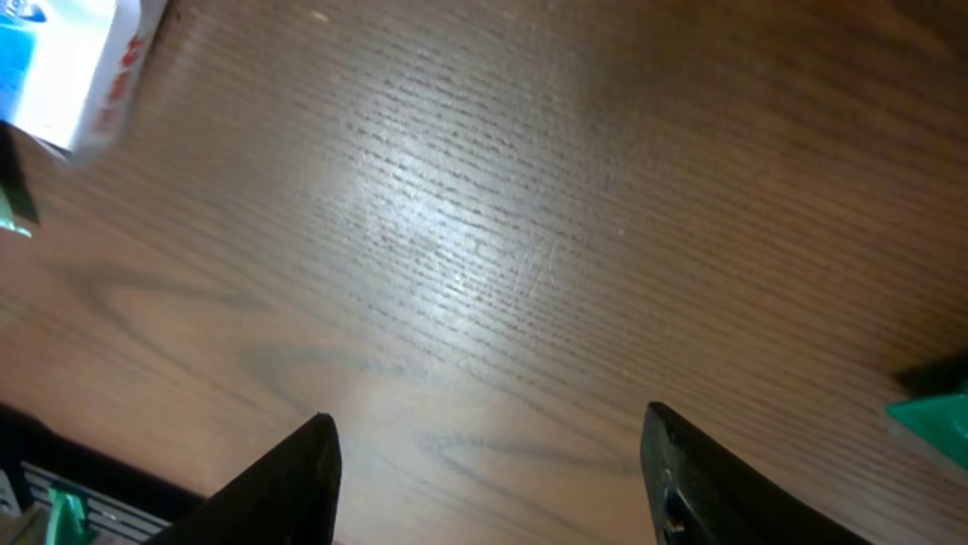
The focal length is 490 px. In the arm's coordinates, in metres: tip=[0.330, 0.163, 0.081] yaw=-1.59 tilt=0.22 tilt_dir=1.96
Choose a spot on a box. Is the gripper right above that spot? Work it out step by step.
Box: pixel (76, 43)
Going straight down, the gripper lands at: (533, 241)
Error right in the picture ≈ -0.136 m
Error up in the picture ≈ 0.064 m
Picture right, in the arm's axes = (cos(yaw), sin(yaw)) = (cos(-1.59), sin(-1.59)) = (-0.019, -1.000)
Picture up, in the arm's axes = (-sin(yaw), cos(yaw)) = (1.000, -0.019)
Move = error right * picture right + error up * picture up = -0.136 * (-0.019, -1.000) + 0.064 * (1.000, -0.019) = (0.067, 0.135) m
Goal = tip + move = (0.330, 0.163) + (0.067, 0.135) = (0.397, 0.298) m
Length of the move = sqrt(0.067^2 + 0.135^2) = 0.151 m
Lined up (within 0.02 m)? 0.151 >= 0.02, so no
